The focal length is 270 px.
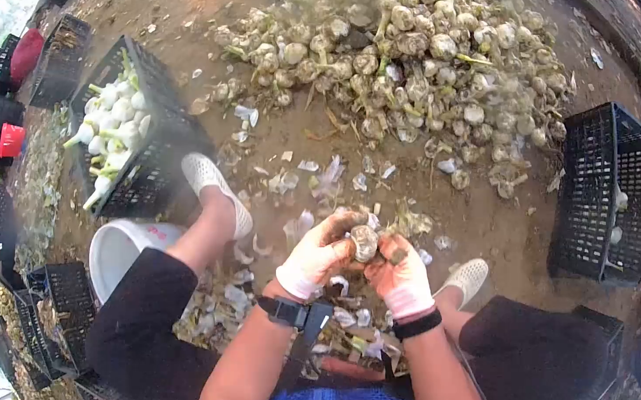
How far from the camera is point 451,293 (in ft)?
1.72

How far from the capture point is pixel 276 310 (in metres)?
0.33

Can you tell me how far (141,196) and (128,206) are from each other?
0.05 m

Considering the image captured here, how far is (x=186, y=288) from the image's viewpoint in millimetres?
439

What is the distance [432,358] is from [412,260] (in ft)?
0.47

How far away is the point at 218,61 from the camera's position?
671 millimetres

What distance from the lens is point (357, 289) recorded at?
0.59m

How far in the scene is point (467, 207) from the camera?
579mm

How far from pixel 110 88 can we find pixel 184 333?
65.9cm

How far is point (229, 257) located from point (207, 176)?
21.5 cm

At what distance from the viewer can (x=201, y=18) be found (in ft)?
2.31

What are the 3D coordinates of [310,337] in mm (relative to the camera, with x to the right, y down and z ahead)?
(-14, 198, 351)

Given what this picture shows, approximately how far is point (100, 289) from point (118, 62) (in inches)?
24.83

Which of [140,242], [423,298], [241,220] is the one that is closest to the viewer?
[423,298]

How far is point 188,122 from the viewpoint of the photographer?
0.60m

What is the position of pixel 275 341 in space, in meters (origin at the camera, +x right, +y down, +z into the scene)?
(-0.060, 0.187, 0.318)

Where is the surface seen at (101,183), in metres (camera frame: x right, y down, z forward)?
(-0.518, -0.039, 0.477)

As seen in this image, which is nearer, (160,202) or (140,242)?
(140,242)

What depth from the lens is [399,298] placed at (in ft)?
1.08

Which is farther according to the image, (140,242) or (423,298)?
(140,242)

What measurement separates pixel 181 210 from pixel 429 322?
0.72m

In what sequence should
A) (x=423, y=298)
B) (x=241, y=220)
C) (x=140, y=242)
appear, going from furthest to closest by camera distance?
(x=241, y=220) → (x=140, y=242) → (x=423, y=298)
